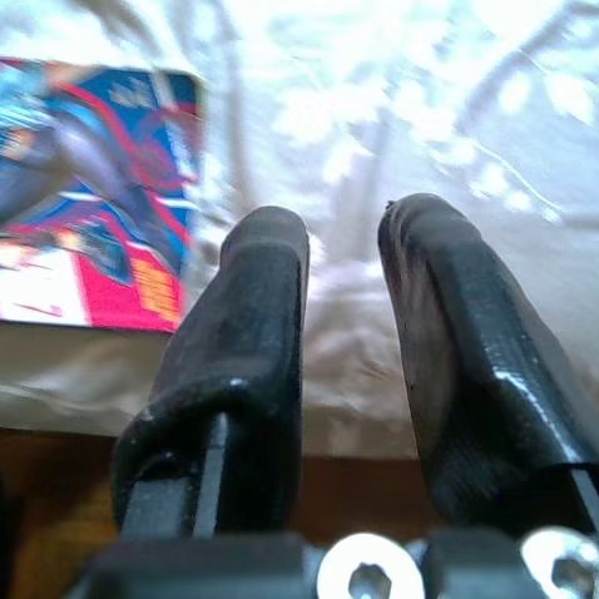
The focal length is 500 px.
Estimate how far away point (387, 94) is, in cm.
32.0
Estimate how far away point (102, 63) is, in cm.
30.5
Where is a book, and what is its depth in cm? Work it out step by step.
Location: (65, 201)
Endpoints: (55, 324), (73, 64)
Span in the image = sqrt((73 - 55)^2 + (324 - 64)^2) = 261 px
Real span: about 15.8 cm
Distance = focal length * real span / span in the image = 500 * 15.8 / 261 = 30.3 cm
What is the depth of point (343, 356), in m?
0.314
